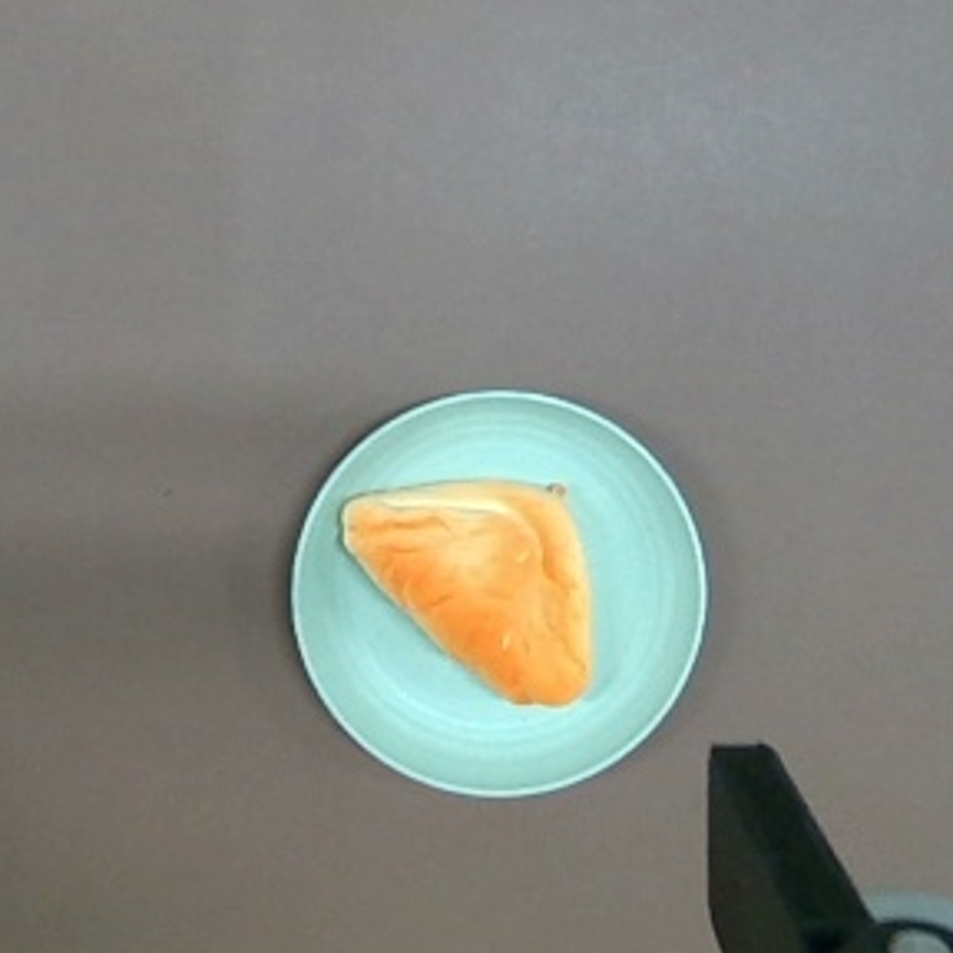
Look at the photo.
To pick up the plate, how wide is it across? Measure in centimetres. No need to be exact. Best guess: 20 cm.
Report the depth value at the plate. Measure in centimetres. No need to be exact. Close to 63 cm.
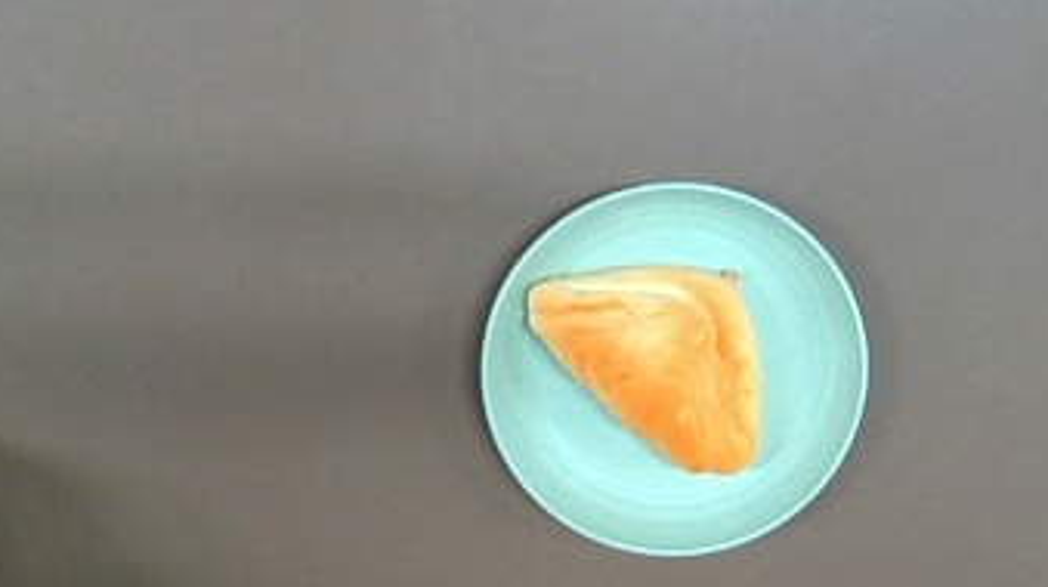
Report the depth value at the plate. Measure in centimetres. No need to be exact. Close to 63 cm.
